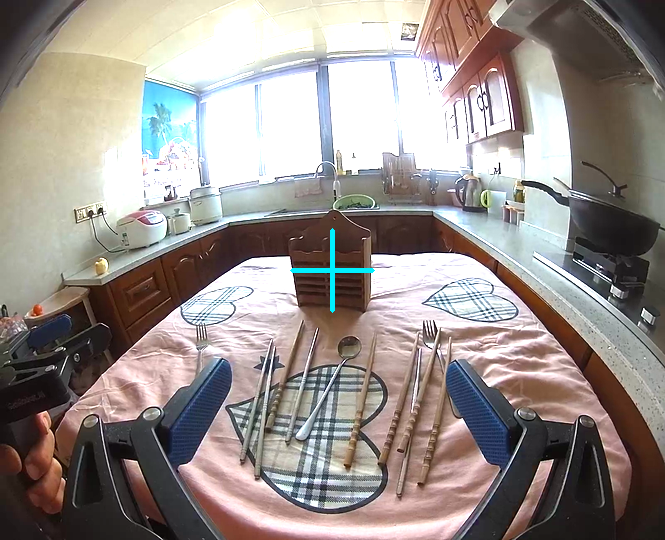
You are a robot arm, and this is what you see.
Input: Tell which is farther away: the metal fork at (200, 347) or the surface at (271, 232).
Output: the surface at (271, 232)
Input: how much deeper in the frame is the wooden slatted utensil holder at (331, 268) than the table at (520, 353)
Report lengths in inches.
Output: about 6.9 in
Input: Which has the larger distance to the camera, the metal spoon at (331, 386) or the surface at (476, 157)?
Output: the surface at (476, 157)
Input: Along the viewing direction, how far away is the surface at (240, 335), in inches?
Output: about 16.6 in
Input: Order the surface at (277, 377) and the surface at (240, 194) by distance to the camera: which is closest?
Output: the surface at (277, 377)
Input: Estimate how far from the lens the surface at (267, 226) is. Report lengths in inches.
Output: about 66.3 in
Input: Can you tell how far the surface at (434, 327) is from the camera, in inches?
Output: about 15.6 in
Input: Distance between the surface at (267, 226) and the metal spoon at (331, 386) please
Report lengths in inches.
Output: about 61.2 in
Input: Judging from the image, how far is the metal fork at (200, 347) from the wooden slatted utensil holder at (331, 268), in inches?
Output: about 10.9 in
